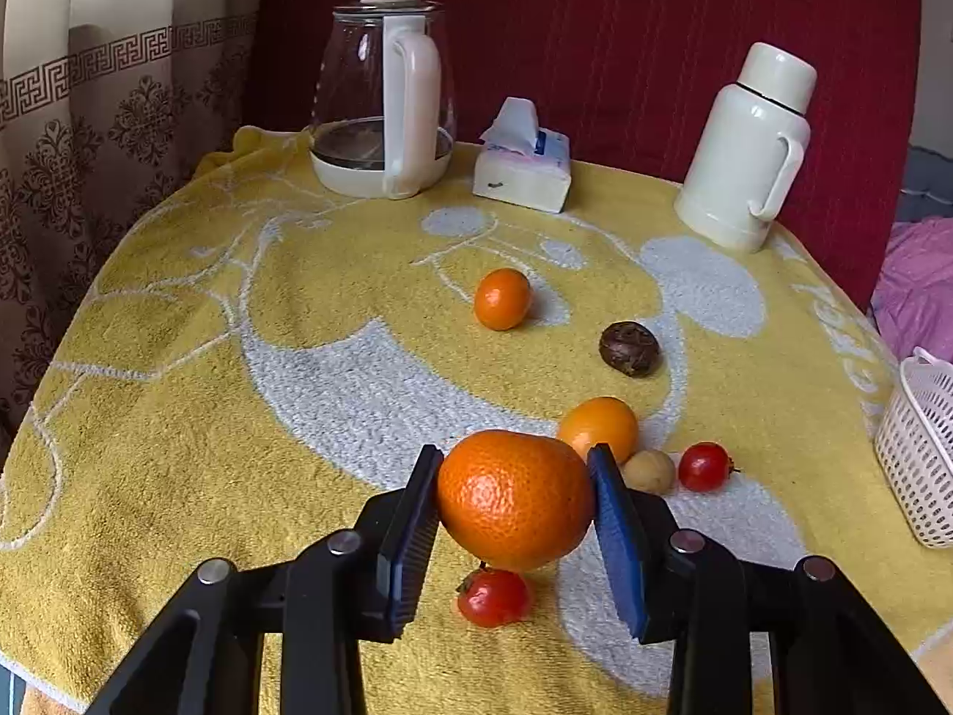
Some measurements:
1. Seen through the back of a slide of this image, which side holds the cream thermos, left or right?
left
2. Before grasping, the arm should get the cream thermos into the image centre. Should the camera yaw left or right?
right
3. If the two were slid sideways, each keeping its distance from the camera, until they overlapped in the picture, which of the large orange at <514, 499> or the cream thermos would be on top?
the large orange
